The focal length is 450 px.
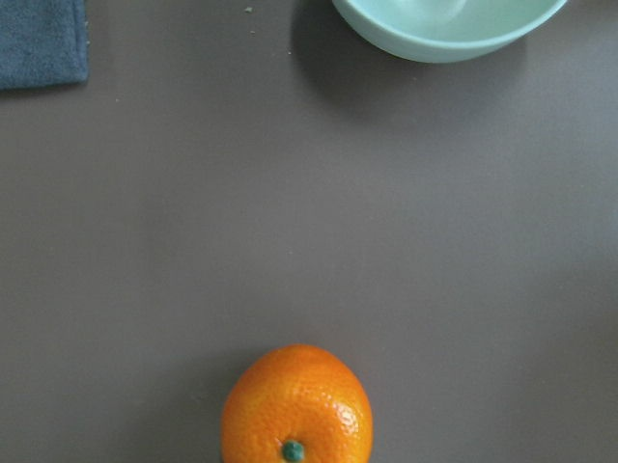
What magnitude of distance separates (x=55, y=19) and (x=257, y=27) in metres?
0.110

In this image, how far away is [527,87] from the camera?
0.258m

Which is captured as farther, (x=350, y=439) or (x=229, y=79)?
(x=229, y=79)

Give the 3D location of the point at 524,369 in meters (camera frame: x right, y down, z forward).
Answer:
(0.117, 0.077, 0.244)

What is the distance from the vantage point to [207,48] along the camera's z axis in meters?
0.258

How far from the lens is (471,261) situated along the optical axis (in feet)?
0.816

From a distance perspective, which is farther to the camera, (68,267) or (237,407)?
(68,267)

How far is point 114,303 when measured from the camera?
24.5 cm

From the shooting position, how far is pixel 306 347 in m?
0.220

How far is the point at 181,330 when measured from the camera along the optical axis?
9.61 inches

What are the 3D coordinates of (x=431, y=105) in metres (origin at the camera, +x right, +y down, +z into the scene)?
(0.069, -0.072, 0.257)

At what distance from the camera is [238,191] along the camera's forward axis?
25.1 cm

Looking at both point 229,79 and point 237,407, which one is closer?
point 237,407

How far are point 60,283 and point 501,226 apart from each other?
0.247 meters

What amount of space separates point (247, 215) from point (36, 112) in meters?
0.135

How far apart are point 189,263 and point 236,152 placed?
0.221 ft

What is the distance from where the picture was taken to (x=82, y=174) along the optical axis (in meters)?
0.251

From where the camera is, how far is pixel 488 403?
0.795ft

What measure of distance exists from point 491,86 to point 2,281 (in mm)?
297

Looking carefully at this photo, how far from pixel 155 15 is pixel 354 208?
16.2cm

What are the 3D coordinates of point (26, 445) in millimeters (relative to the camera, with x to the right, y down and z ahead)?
(-152, 115, 238)
